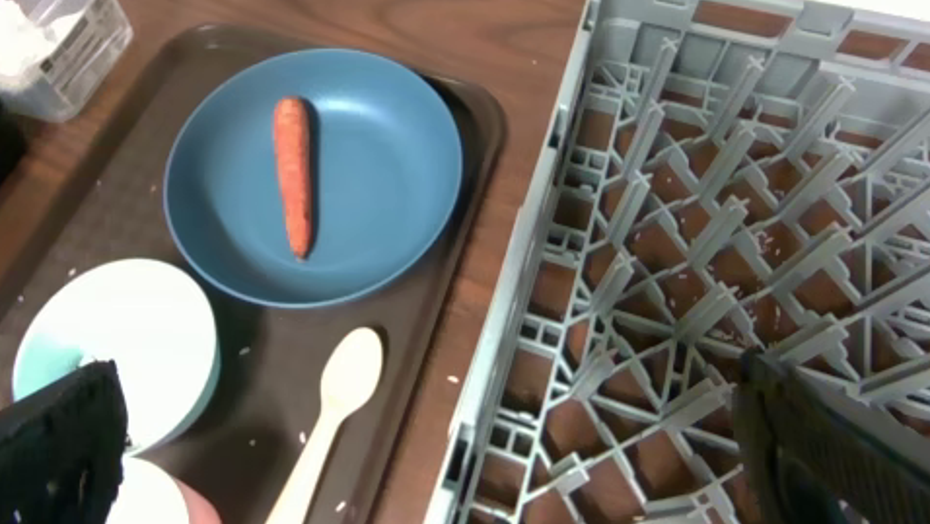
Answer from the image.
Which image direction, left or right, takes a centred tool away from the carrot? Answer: right
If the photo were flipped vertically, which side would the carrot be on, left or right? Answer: left
